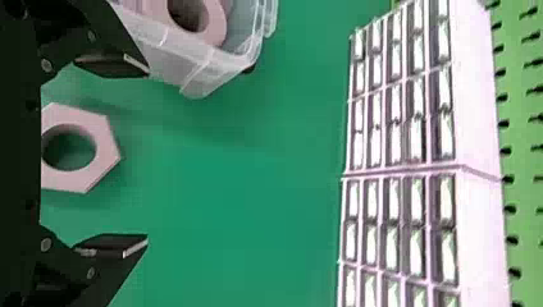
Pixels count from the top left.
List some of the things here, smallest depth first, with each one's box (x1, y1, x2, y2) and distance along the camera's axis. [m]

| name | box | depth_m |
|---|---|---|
| pink hexagonal nut | [41, 104, 120, 193] | 0.282 |
| clear plastic bin | [110, 0, 278, 98] | 0.308 |
| green pegboard | [487, 0, 543, 307] | 0.500 |

